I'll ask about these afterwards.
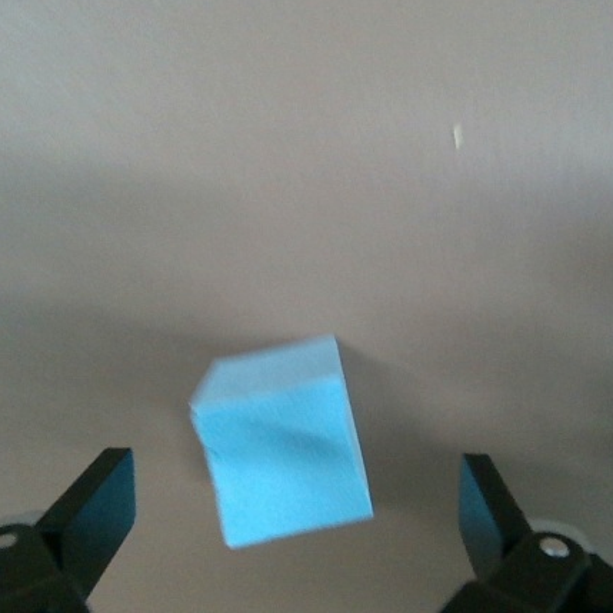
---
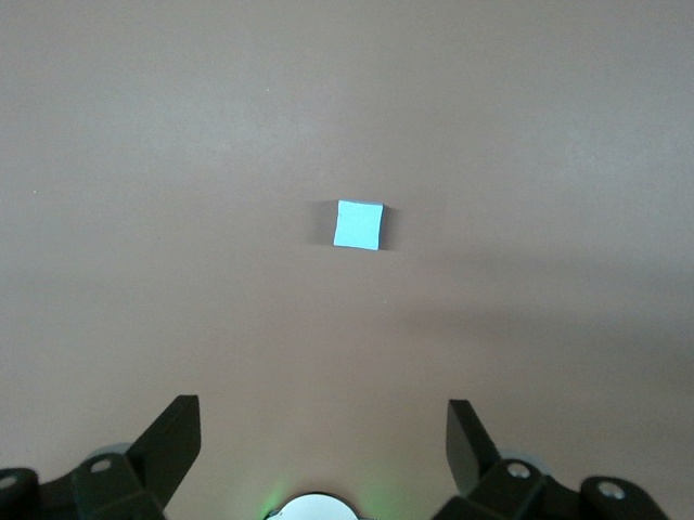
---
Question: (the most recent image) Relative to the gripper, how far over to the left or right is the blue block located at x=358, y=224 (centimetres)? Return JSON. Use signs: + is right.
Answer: {"right_cm": 2.0}

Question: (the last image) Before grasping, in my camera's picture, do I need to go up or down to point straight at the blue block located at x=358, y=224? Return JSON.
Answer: {"answer": "up"}

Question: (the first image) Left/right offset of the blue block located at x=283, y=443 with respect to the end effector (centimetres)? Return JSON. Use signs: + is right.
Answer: {"right_cm": -0.8}

